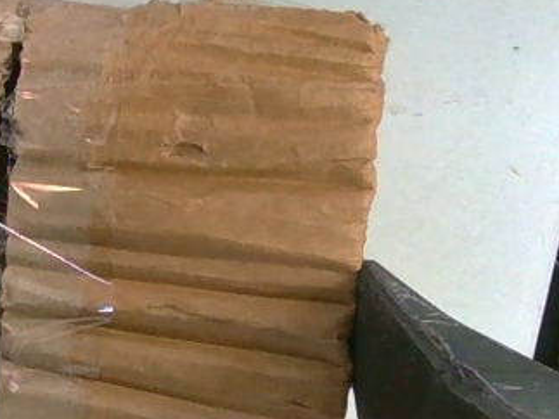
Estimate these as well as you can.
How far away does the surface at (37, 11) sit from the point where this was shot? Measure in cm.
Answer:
14.1 centimeters
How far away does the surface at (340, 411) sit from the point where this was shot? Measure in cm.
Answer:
14.0 centimeters
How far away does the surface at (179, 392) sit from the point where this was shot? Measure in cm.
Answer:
13.9 centimeters
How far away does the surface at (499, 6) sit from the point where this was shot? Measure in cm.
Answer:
34.4 centimeters
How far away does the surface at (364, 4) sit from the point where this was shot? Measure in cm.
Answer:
34.6 centimeters
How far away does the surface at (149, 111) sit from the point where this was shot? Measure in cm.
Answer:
13.7 centimeters
